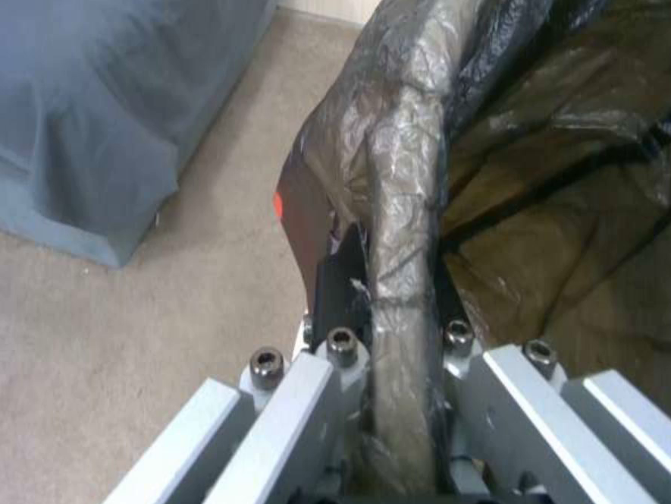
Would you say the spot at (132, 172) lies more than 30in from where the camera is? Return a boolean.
False

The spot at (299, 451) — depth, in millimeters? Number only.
70

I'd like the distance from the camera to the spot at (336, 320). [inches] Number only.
4.3

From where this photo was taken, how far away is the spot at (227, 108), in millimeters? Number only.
876

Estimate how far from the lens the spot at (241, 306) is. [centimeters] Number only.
62.2

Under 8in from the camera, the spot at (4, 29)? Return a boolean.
False

